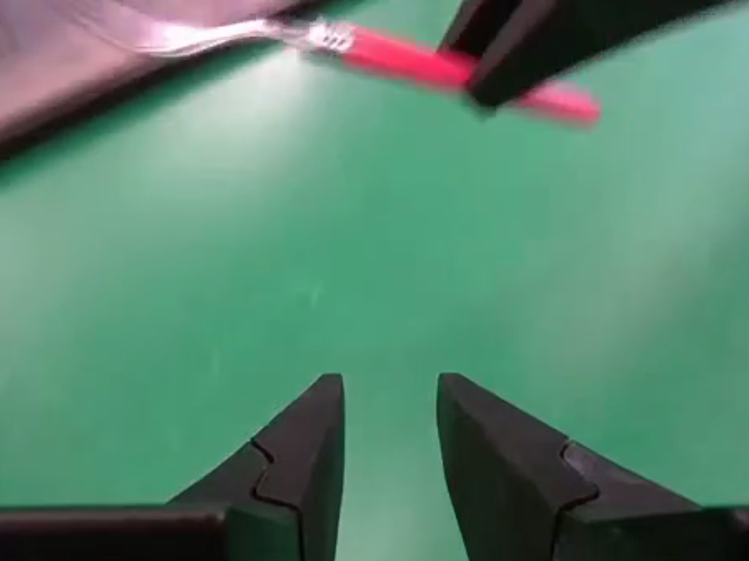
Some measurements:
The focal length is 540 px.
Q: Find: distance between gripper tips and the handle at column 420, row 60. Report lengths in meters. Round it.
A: 0.10 m
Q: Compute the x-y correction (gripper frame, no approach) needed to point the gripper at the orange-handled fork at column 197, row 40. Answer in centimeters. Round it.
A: left by 12 cm, then up by 11 cm
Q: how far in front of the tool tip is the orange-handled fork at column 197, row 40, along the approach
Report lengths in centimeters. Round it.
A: 35 cm
